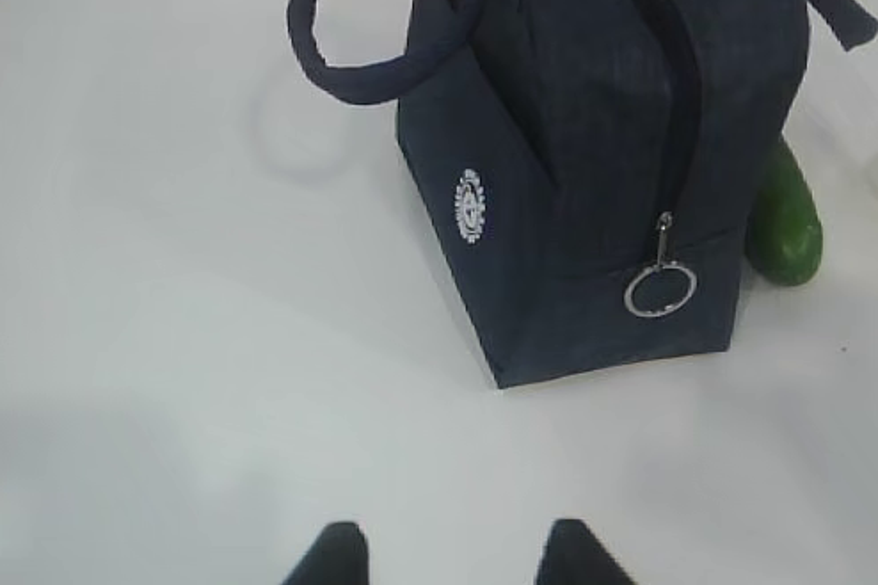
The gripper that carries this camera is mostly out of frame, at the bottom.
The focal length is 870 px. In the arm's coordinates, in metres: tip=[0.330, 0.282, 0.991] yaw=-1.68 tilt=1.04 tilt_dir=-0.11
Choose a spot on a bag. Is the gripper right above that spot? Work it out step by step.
Bag: at (580, 134)
Going straight down, the gripper lands: below the picture
Gap right in the picture ~ 0.050 m
Gap up in the picture ~ 0.220 m
Picture right, in the arm's axes = (cos(yaw), sin(yaw)) = (cos(-1.68), sin(-1.68)) = (-0.109, -0.994)
Picture up, in the arm's axes = (-sin(yaw), cos(yaw)) = (0.994, -0.109)
Move = gap right * picture right + gap up * picture up = 0.050 * (-0.109, -0.994) + 0.220 * (0.994, -0.109) = (0.213, -0.074) m
Goal = tip + move = (0.330, 0.282) + (0.213, -0.074) = (0.543, 0.208) m
Distance to move = sqrt(0.213**2 + (-0.074)**2) = 0.225 m
Lined up (within 0.02 m)? 0.225 >= 0.02, so no
